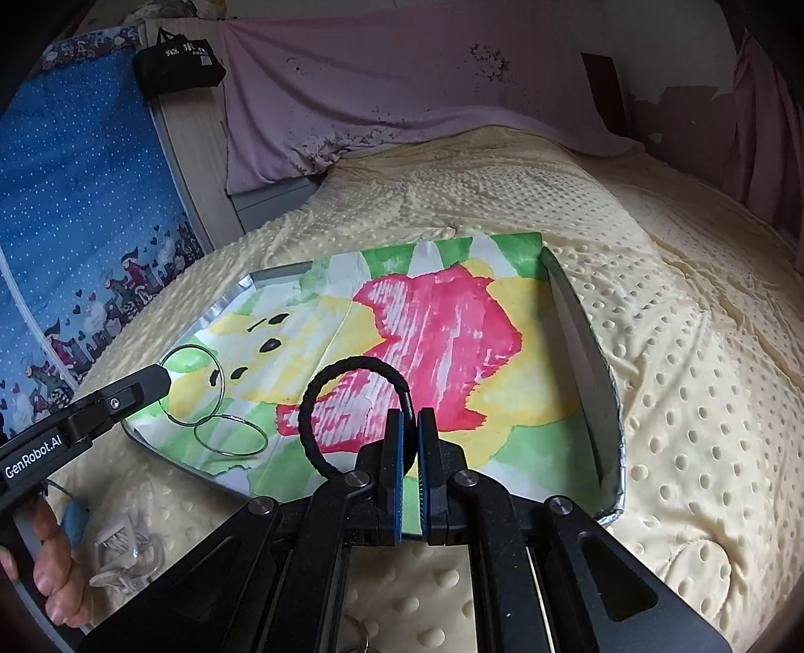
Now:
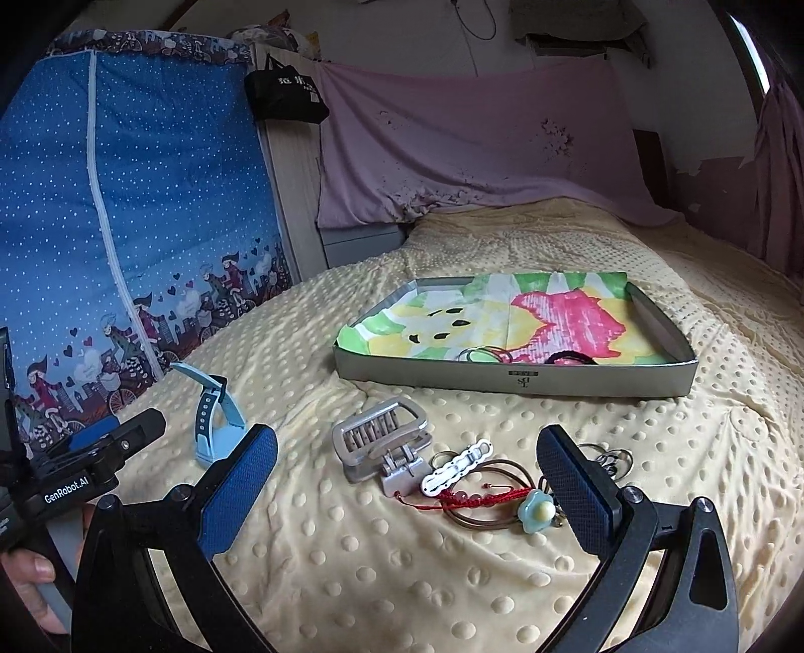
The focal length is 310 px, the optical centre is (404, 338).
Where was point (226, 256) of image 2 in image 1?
[125, 255]
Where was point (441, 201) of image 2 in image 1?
[352, 144]
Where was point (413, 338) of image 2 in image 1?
[214, 376]
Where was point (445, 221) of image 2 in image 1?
[356, 166]
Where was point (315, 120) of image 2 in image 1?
[213, 83]
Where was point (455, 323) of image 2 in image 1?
[265, 345]
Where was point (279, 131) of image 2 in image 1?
[175, 103]
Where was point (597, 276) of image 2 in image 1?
[491, 241]
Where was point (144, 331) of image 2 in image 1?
[60, 360]
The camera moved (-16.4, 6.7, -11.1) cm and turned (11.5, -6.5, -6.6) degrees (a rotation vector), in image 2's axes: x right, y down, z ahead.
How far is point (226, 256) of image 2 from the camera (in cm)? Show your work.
Same point in image 1: (125, 255)
Lens distortion: too large to triangulate
Estimated depth ~ 88.5 cm
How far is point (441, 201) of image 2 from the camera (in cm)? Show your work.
Same point in image 1: (352, 144)
Lens distortion: too large to triangulate
Estimated depth ~ 125.0 cm
